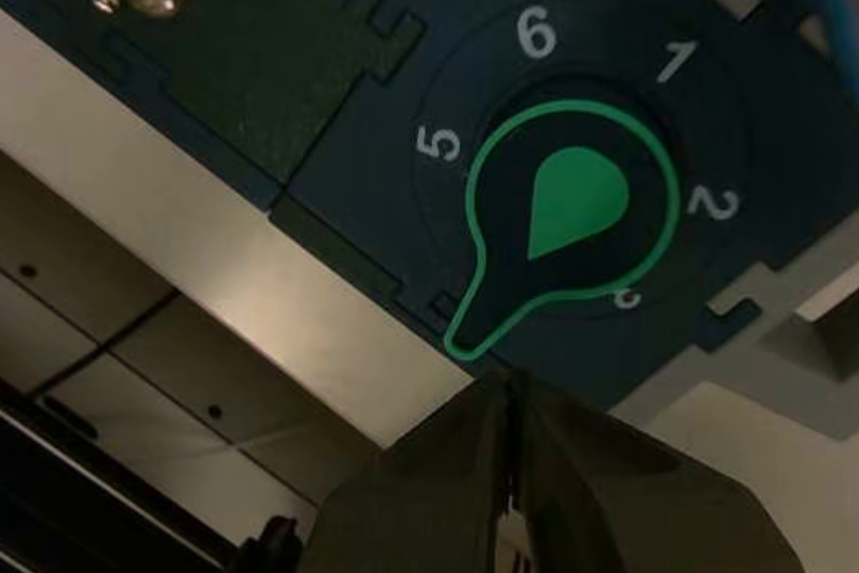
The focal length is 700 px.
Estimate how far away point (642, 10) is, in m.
0.14
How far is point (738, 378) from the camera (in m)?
0.17
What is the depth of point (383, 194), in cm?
16.6
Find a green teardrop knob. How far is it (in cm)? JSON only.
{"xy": [576, 215], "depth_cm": 13.7}
